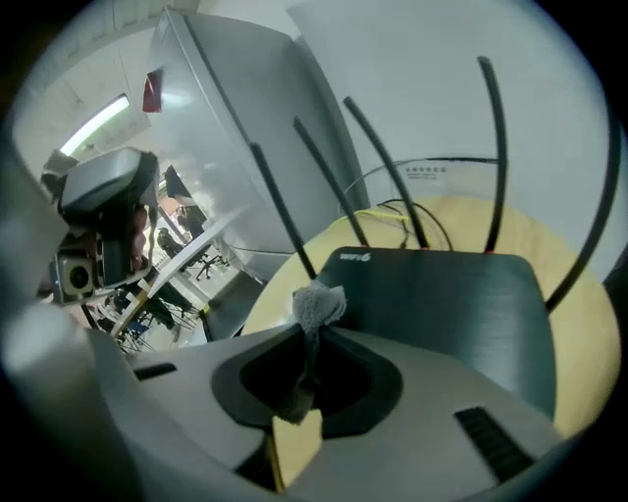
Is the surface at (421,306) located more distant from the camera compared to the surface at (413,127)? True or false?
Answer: false
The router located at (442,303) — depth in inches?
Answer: 4.1 in
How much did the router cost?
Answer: Can't tell from the photo.
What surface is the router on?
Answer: It is on a light wooden surface with a rounded edge.
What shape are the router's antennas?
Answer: Long and thin, like rods.
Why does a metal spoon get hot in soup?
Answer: Metal conducts heat well, so heat from the soup travels along the spoon.
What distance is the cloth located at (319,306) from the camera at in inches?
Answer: 4.1 in
